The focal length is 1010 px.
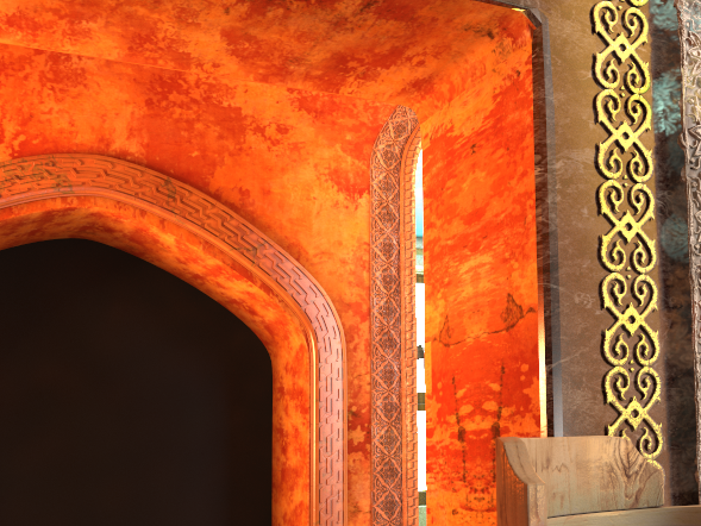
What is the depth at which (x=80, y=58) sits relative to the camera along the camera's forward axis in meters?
6.45

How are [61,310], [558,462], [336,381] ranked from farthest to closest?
1. [61,310]
2. [336,381]
3. [558,462]

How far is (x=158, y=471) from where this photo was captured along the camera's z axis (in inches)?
273

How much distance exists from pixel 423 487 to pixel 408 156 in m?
8.92

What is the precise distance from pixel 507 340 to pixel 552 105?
87cm

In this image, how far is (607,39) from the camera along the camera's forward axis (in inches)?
147

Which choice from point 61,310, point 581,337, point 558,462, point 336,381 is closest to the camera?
point 558,462

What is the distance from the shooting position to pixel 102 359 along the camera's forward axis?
6963 millimetres

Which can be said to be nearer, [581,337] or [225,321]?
[581,337]

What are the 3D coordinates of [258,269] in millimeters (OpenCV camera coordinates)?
(-522, 47, 6483)

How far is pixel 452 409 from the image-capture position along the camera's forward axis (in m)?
4.16

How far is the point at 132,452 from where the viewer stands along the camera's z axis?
22.7 feet

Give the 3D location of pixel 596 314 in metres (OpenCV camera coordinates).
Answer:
(0.86, 0.18, 3.53)

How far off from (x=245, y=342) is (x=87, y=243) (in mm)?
1133

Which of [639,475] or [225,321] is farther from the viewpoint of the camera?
[225,321]

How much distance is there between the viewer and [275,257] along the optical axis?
6.54m

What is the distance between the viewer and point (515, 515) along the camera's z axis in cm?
167

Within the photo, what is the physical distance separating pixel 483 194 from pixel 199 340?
3552mm

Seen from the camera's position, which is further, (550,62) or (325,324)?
(325,324)

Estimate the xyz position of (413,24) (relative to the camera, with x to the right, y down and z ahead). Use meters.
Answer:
(0.22, -0.87, 3.85)

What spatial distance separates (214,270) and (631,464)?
15.6 feet

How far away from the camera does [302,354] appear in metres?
6.59

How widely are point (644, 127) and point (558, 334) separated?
34.8 inches
